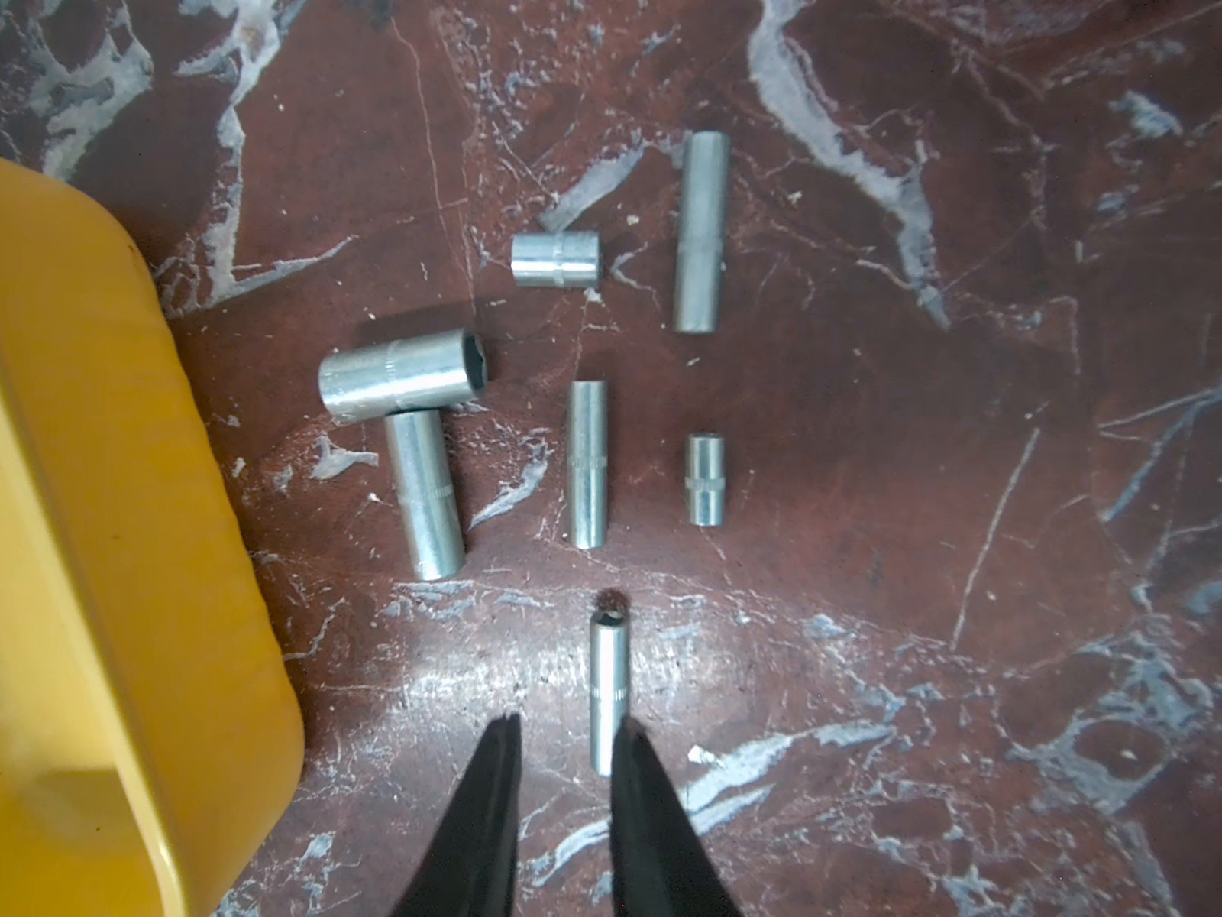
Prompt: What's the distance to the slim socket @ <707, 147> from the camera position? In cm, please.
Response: about 13.2 centimeters

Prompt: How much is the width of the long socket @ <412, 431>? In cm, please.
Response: about 1.7 centimeters

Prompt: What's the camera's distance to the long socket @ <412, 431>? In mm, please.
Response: about 154 millimeters

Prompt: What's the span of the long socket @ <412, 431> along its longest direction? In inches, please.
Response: about 1.9 inches

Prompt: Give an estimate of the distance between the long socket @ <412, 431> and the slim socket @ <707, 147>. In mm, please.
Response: about 108 millimeters

